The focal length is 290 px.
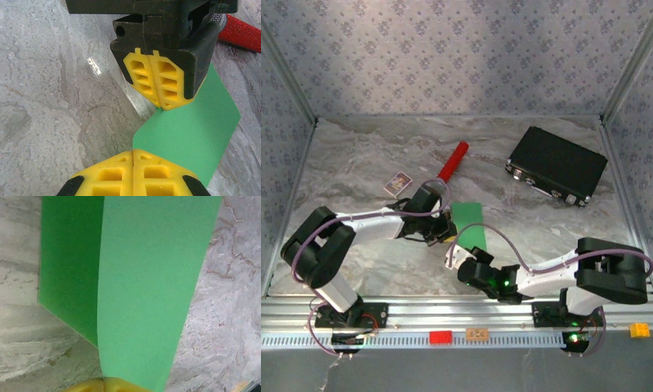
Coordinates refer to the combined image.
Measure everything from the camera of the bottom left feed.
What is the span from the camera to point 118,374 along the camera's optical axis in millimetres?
105

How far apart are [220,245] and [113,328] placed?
4.30 inches

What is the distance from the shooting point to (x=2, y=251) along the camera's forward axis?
0.255 ft

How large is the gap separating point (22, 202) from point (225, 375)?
0.944 ft

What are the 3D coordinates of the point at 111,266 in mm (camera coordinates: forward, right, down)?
(80, -5, -8)

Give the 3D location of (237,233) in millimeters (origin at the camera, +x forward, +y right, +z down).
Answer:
(186, 65, -38)

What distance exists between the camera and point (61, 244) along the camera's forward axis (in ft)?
0.258

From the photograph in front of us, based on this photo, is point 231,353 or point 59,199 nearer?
point 59,199

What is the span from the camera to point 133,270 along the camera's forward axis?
0.091 m

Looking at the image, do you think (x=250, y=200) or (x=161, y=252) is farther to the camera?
(x=250, y=200)

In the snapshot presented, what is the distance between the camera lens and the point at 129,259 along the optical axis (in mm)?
87

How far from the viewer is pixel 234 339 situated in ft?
0.912

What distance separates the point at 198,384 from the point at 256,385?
0.257 metres

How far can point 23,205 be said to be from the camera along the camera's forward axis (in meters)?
0.077

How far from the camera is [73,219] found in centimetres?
7.4

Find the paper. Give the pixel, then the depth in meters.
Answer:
[153, 241], 0.095 meters

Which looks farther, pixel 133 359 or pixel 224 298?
pixel 224 298
